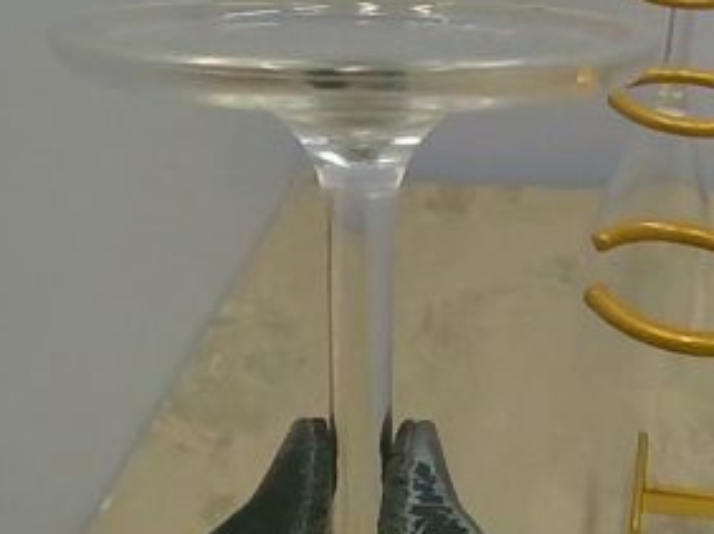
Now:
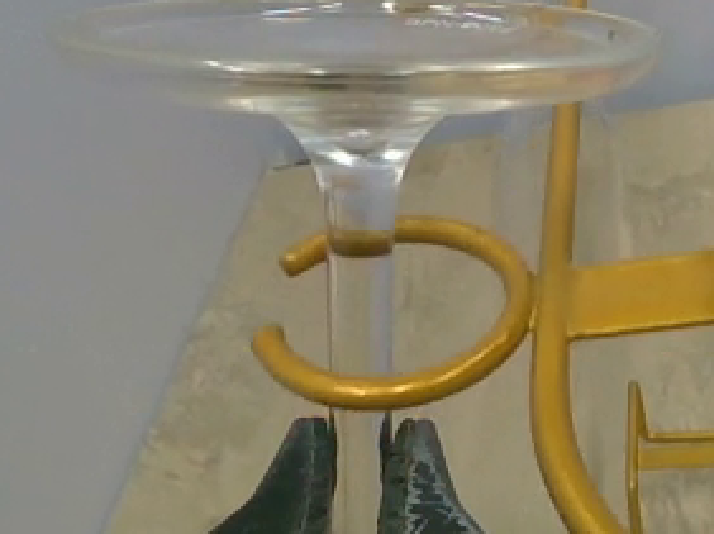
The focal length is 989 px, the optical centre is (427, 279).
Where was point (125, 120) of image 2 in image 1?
[192, 105]
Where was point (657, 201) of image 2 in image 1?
[669, 275]
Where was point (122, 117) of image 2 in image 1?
[190, 103]
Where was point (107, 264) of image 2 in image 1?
[155, 237]
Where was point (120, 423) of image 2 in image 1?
[139, 390]
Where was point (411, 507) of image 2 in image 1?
on the gripper
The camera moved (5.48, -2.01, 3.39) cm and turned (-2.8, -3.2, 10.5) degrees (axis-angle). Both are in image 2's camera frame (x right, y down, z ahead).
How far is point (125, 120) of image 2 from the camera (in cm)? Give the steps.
Match in image 1: (192, 105)
Lens distortion: small
With the camera's turn undone = (192, 105) rotated by (2.8, 3.2, -10.5) degrees = (216, 98)
Shift in x = 216 − 125 = 91 px
Pixels from centre = 216 − 427 = -211 px
Depth = (focal length × move right − pixels from centre × move ahead) ÷ shift = (989 × 5.48 − (-211) × 3.39) ÷ 91 = (5419.72 − (-715.29)) ÷ 91 = 6135.01 ÷ 91 = 67.4 cm
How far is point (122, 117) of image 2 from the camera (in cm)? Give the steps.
Match in image 1: (190, 103)
Lens distortion: small
With the camera's turn undone = (190, 103) rotated by (2.8, 3.2, -10.5) degrees = (213, 97)
Shift in x = 213 − 122 = 91 px
Pixels from centre = 213 − 427 = -214 px
Depth = (focal length × move right − pixels from centre × move ahead) ÷ shift = (989 × 5.48 − (-214) × 3.39) ÷ 91 = (5419.72 − (-725.46)) ÷ 91 = 6145.18 ÷ 91 = 67.5 cm
